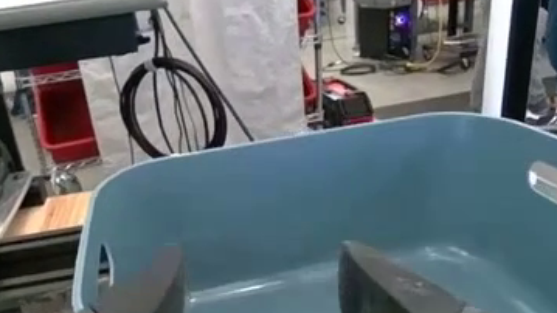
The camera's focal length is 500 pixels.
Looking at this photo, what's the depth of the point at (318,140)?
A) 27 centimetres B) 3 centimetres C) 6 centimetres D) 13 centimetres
A)
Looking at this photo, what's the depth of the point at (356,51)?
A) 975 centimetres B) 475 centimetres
B)
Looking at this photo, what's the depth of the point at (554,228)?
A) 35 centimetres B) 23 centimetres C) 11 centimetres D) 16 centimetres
B)
